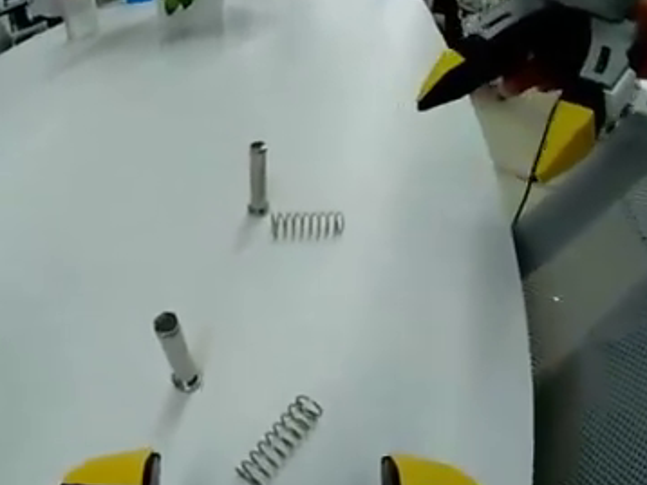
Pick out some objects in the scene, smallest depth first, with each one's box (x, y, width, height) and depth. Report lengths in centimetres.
silver metal pin: [154, 311, 48, 82], 19.3 cm
metal spring: [271, 212, 74, 29], 28.1 cm
silver metal pin: [248, 141, 21, 74], 28.3 cm

